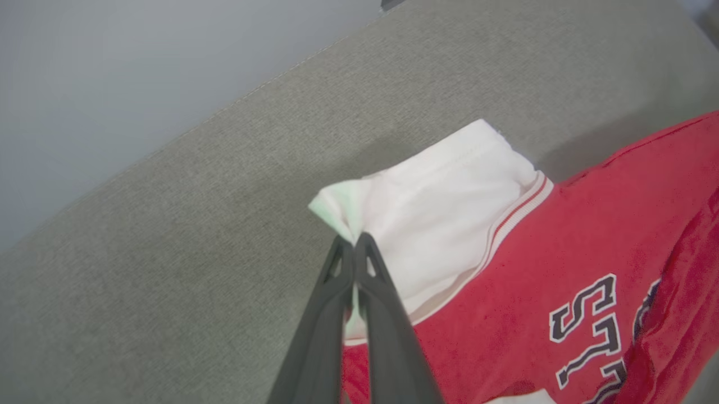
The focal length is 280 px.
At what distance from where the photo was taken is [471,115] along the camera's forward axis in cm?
24.8

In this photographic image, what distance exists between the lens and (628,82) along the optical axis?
11.96 inches

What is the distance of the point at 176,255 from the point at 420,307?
16.1 cm

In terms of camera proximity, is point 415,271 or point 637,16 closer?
point 415,271

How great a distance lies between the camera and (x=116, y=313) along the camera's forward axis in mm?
167

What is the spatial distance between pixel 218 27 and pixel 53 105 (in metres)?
0.196

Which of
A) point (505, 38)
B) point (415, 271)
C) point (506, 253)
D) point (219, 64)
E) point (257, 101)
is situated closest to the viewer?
point (415, 271)

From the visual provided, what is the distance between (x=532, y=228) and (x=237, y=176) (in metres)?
0.218

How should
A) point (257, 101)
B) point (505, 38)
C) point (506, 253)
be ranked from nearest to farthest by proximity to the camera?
1. point (506, 253)
2. point (257, 101)
3. point (505, 38)

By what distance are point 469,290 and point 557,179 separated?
14.1 centimetres

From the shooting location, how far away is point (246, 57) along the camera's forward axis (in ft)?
1.234

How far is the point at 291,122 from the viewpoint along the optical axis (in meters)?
0.227

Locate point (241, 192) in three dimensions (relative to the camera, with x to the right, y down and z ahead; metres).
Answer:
(-0.086, -0.001, 0.201)

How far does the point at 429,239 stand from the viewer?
157 millimetres

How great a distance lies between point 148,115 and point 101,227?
0.809 ft

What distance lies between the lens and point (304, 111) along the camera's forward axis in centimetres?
23.2

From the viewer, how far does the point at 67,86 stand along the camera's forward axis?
0.268 metres

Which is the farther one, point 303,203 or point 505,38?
point 505,38

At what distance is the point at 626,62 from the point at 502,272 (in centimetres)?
34.1

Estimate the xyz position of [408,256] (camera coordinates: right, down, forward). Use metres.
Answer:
(0.027, 0.035, 0.151)

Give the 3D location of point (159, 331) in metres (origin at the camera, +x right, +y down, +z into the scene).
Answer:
(-0.124, 0.086, 0.167)

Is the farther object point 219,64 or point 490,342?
point 219,64

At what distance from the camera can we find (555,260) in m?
0.189
